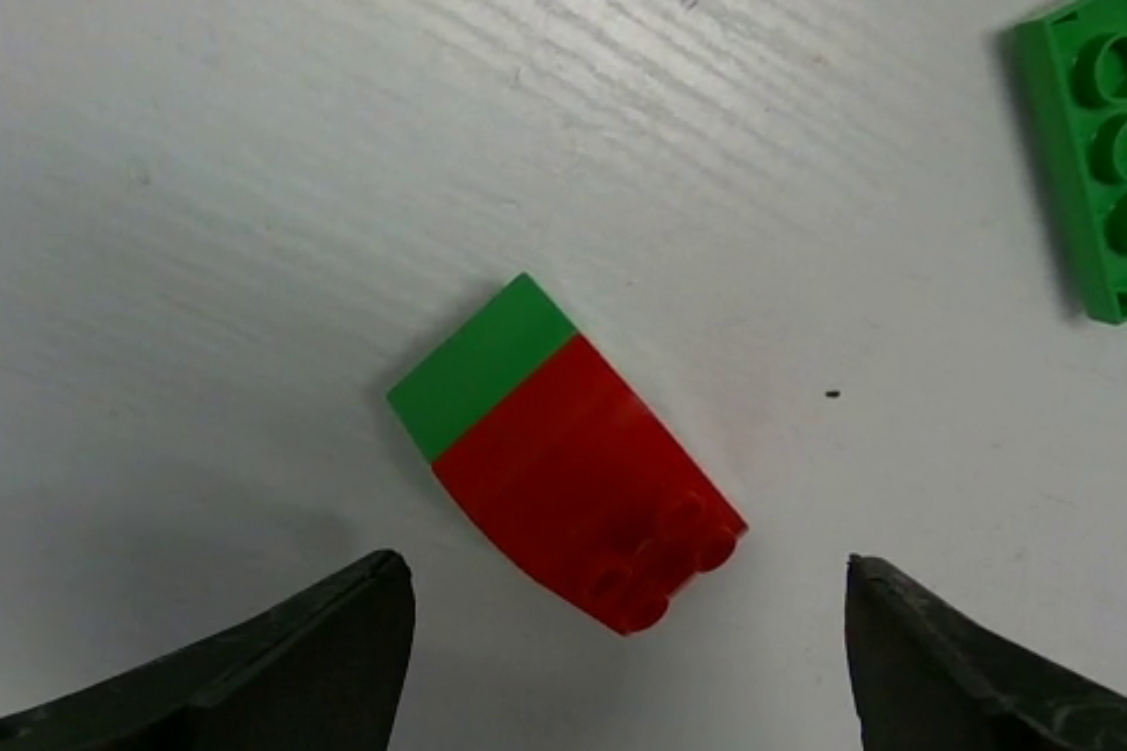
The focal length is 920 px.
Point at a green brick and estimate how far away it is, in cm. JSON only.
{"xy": [521, 327], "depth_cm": 15.2}
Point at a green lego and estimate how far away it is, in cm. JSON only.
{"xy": [1111, 59], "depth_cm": 17.8}
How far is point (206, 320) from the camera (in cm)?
15.8
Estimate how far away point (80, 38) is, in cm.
14.0
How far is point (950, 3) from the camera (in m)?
0.17
